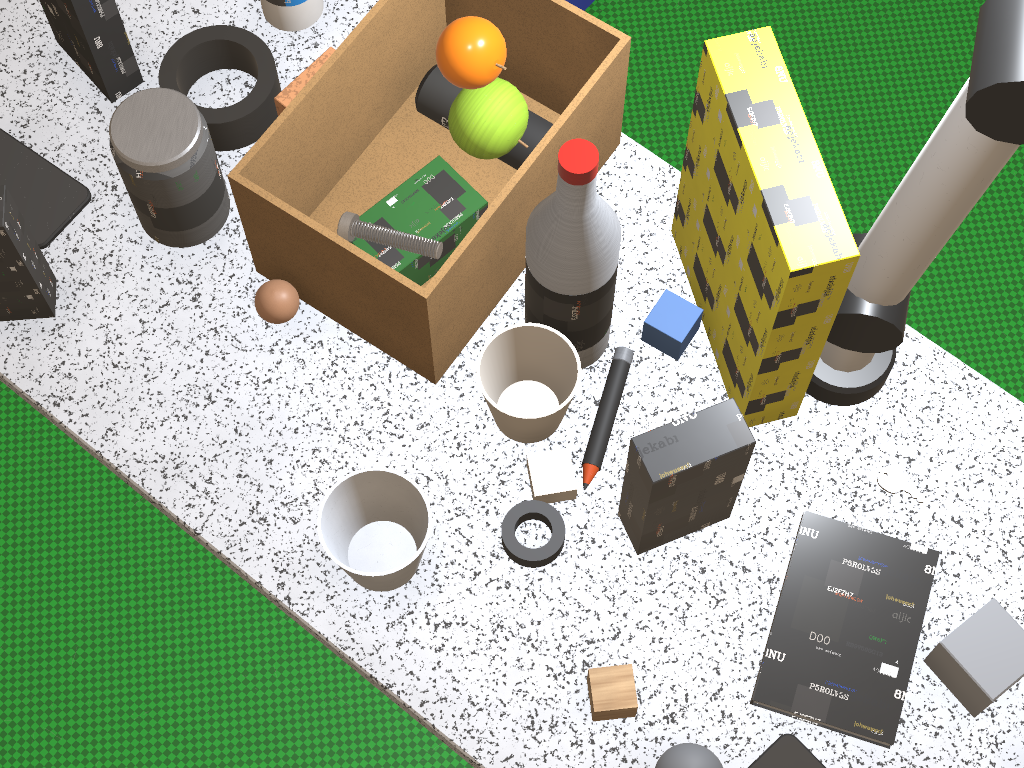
The straight-line distance between the surface at (x=959, y=670) and the box at pixel (x=759, y=227) is 0.39 m.
The range from the camera to the surface at (x=401, y=114) is 1.60 m.
In the real scene, the cup at pixel (x=528, y=379) and the block at pixel (x=671, y=324) are separated by 0.13 m, point to point.
Looking through the camera, the book at pixel (x=846, y=629) is about 1.38 m away.
